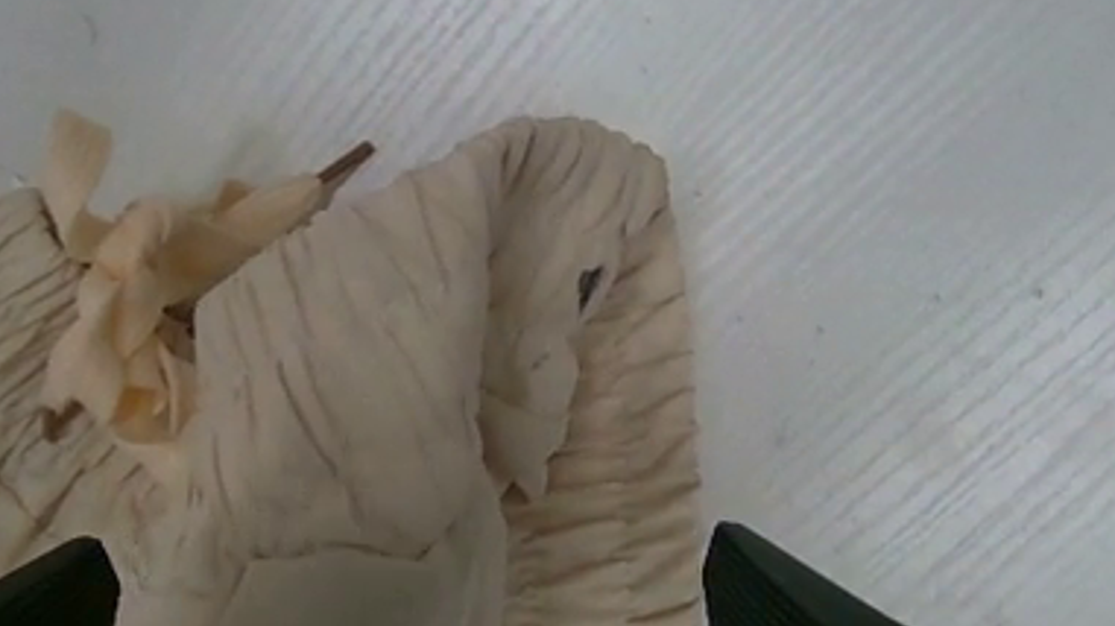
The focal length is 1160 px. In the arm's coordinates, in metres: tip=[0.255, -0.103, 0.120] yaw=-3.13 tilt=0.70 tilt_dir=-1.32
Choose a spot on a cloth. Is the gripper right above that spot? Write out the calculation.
Cloth: pixel (411, 513)
Going straight down, the gripper lands at: (414, 546)
Gap right in the picture ~ 0.000 m
Gap up in the picture ~ 0.004 m
Picture right, in the arm's axes = (cos(yaw), sin(yaw)) = (cos(-3.13), sin(-3.13)) = (-1.000, -0.012)
Picture up, in the arm's axes = (-sin(yaw), cos(yaw)) = (0.012, -1.000)
Move = gap right * picture right + gap up * picture up = 0.000 * (-1.000, -0.012) + 0.004 * (0.012, -1.000) = (0.000, -0.004) m
Goal = tip + move = (0.255, -0.103) + (0.000, -0.004) = (0.255, -0.107) m
Length of the move = sqrt(0.000**2 + (-0.004)**2) = 0.004 m
Lined up (within 0.02 m)? 0.004 < 0.02, so yes
